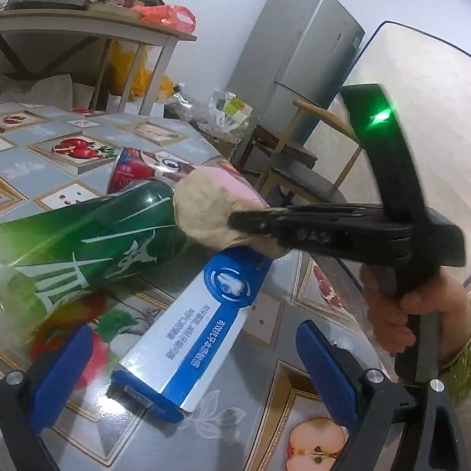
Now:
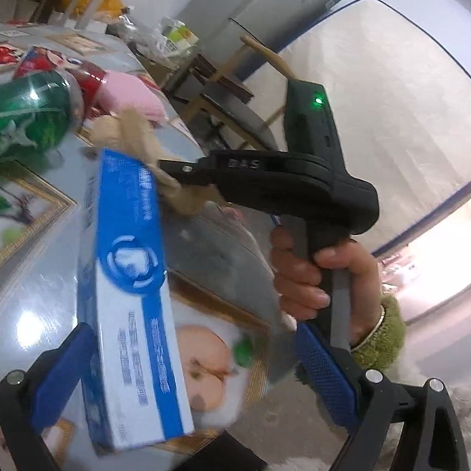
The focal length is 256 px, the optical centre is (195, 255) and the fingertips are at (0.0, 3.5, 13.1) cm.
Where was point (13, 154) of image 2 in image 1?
[134, 270]
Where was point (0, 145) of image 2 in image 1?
[123, 264]
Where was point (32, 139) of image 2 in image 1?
[152, 255]
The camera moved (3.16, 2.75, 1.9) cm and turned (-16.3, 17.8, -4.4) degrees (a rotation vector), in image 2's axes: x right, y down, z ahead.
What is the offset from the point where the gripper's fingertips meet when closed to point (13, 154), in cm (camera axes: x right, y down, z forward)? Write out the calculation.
Same point in image 1: (134, 270)
Lens distortion: too large to triangulate
Depth by eye ≈ 13.5 cm
Right of the camera ≈ -12.7 cm
Down from the camera ≈ -7.0 cm
From the fingertips = (right, down, depth) − fingertips = (-12.7, -7.0, 13.5) − (0.0, 3.5, 13.1) = (-12.7, -10.5, 0.4) cm
Would the fingertips close on that exact spot? no
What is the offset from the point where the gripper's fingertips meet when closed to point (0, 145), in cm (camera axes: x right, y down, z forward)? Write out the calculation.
Same point in image 1: (123, 264)
Lens distortion: too large to triangulate
Depth by eye ≈ 11.6 cm
Right of the camera ≈ -12.4 cm
Down from the camera ≈ -7.0 cm
From the fingertips = (right, down, depth) − fingertips = (-12.4, -7.0, 11.6) − (0.0, 3.5, 13.1) = (-12.4, -10.5, -1.5) cm
Would the fingertips close on that exact spot? no
